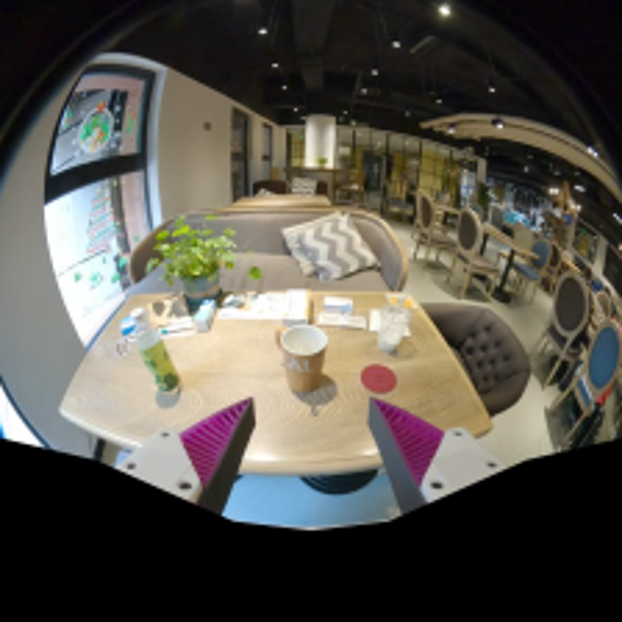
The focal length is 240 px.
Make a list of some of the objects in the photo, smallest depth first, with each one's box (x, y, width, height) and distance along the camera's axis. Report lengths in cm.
1. brown paper cup: [278, 325, 50, 67]; 51.5 cm
2. red round coaster: [361, 364, 36, 30]; 55.3 cm
3. clear plastic cup: [378, 305, 33, 48]; 60.8 cm
4. green potted plant: [144, 217, 92, 91]; 66.3 cm
5. white paper: [317, 311, 50, 19]; 73.7 cm
6. dark tufted armchair: [422, 303, 108, 114]; 79.9 cm
7. grey zigzag pillow: [297, 214, 83, 66]; 144.6 cm
8. grey sofa: [128, 205, 280, 89]; 165.6 cm
9. wooden dining chair: [447, 208, 53, 95]; 202.3 cm
10. wooden dining chair: [414, 194, 41, 73]; 276.7 cm
11. grey zigzag pillow: [292, 178, 25, 16]; 369.8 cm
12. green potted plant: [478, 183, 13, 36]; 456.8 cm

